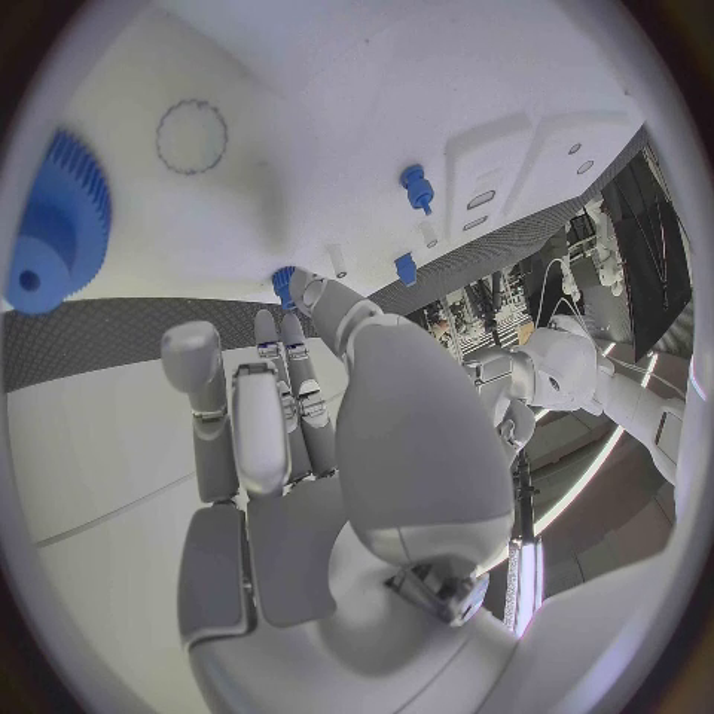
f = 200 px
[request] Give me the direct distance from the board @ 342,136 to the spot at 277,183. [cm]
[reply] Measured point to point, the board @ 342,136 and the spot at 277,183 are 3.1cm apart.
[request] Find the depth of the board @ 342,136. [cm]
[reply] The board @ 342,136 sits 5.9cm from the camera.
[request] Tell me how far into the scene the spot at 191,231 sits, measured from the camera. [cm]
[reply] The spot at 191,231 appears at a camera distance of 6.7cm.
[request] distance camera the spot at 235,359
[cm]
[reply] The spot at 235,359 sits 77.7cm from the camera.
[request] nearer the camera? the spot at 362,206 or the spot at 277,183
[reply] Measured from the camera, the closer of the spot at 362,206 and the spot at 277,183 is the spot at 277,183.
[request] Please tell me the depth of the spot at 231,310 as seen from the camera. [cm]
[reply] The range from the camera to the spot at 231,310 is 15.7cm.
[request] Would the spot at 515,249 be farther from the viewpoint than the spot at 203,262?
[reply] yes
